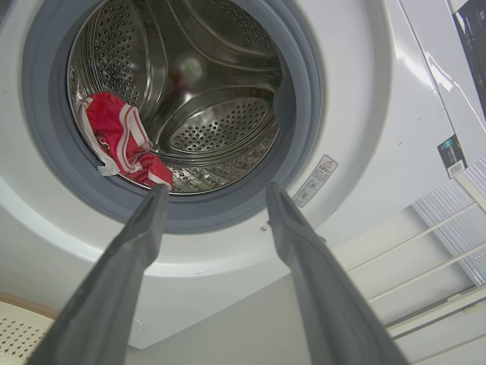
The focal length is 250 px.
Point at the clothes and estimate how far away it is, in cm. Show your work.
Position in the image: (122, 139)
Edges: (100, 159), (146, 133)
Apparent span = sqrt((146 - 100)**2 + (159 - 133)**2) = 53 px
Real span ~ 8.8 cm
Distance from the camera = focal length * real span / apparent span = 250 * 8.8 / 53 = 41.5 cm
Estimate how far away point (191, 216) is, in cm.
38.6
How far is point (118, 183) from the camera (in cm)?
40.8
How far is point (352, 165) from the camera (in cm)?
32.7
